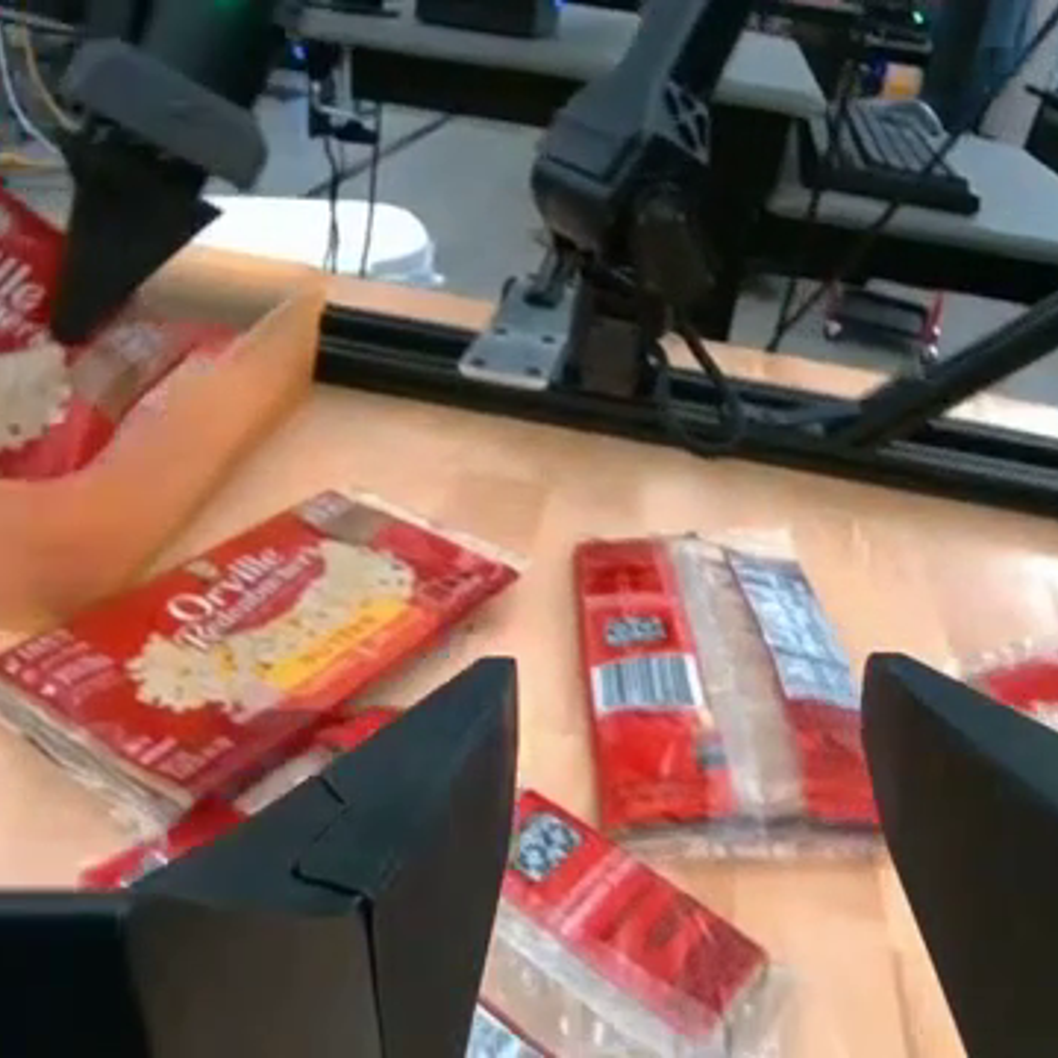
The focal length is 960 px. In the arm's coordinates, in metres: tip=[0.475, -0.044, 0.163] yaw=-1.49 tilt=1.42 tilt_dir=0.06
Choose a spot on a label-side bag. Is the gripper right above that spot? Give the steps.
Label-side bag: pixel (174, 689)
Where the gripper would land: below the image
Gap right in the image ≈ -0.127 m
Gap up in the image ≈ 0.156 m
Image right, in the arm's axes = (cos(yaw), sin(yaw)) = (cos(-1.49), sin(-1.49)) = (0.081, -0.997)
Image up, in the arm's axes = (-sin(yaw), cos(yaw)) = (0.997, 0.081)
Move = gap right · image right + gap up · image up = -0.127 · (0.081, -0.997) + 0.156 · (0.997, 0.081) = (0.145, 0.139) m
Target = tip + move = (0.475, -0.044) + (0.145, 0.139) = (0.620, 0.095) m
Distance to move = √(0.145² + 0.139²) = 0.201 m
Lined up (within 0.02 m)? 0.201 ≥ 0.02, so no
